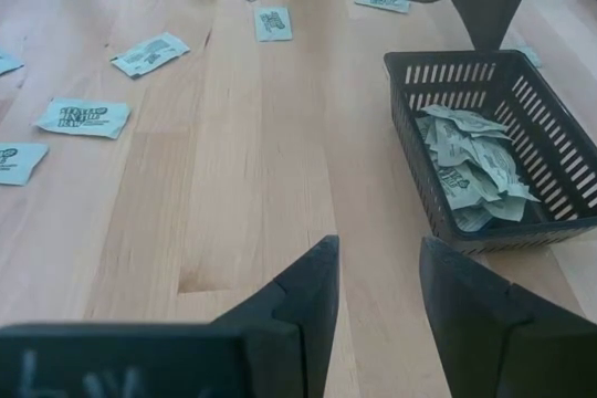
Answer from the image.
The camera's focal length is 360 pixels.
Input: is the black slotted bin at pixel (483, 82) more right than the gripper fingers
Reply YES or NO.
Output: YES
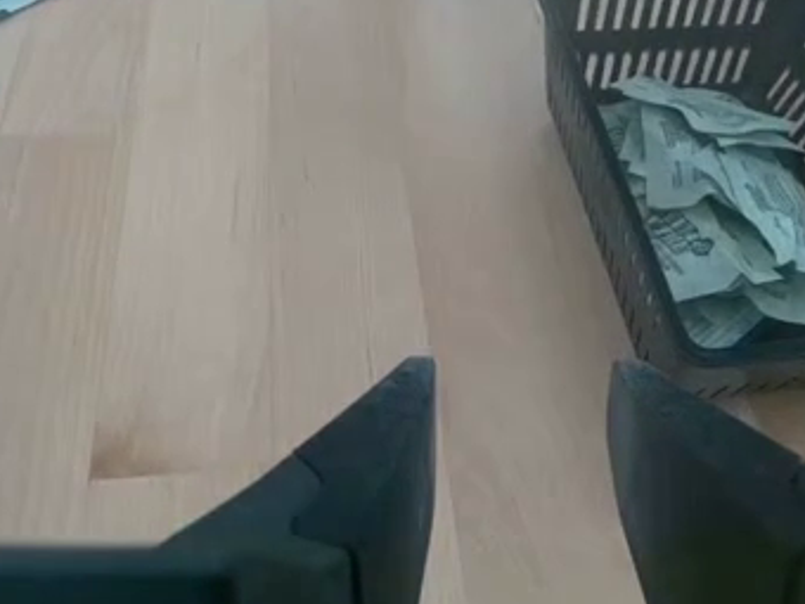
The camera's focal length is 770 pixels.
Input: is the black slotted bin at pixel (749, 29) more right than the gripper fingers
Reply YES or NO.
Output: YES
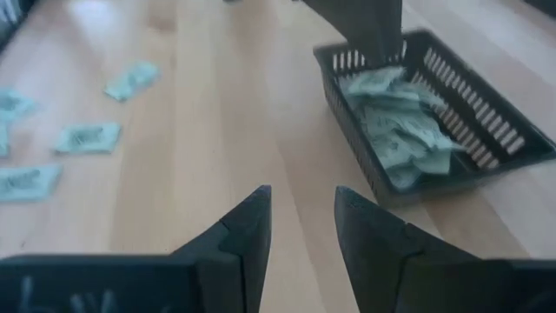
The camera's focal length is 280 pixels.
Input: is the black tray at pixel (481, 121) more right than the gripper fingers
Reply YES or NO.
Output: YES
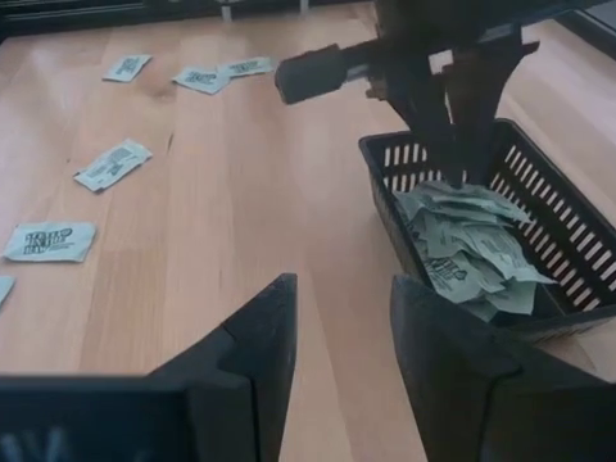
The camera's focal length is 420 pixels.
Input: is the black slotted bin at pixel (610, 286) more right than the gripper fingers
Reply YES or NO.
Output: YES
